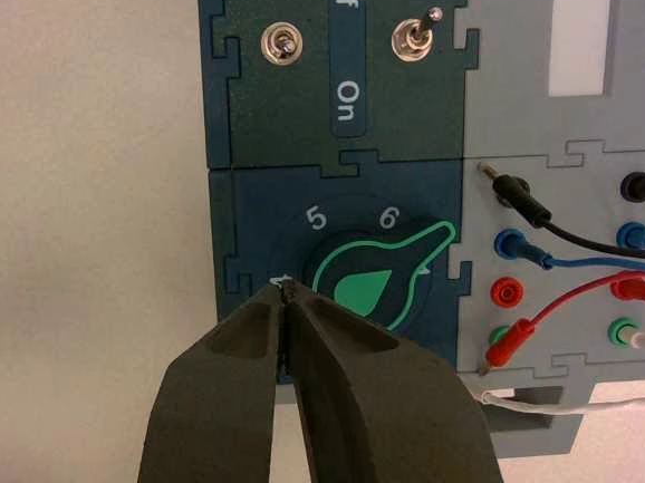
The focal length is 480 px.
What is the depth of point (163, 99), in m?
0.28
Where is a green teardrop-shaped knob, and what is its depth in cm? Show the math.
Pixel: (376, 283)
Edge pixels: (344, 277), (381, 295)
Apparent size = sqrt((381 - 344)^2 + (295 - 277)^2) = 41 px
Physical size ≈ 1.7 cm
Distance = focal length * physical size / apparent size = 480 * 1.7 / 41 = 19.9 cm
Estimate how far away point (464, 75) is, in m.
0.20
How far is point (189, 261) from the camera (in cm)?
29.6
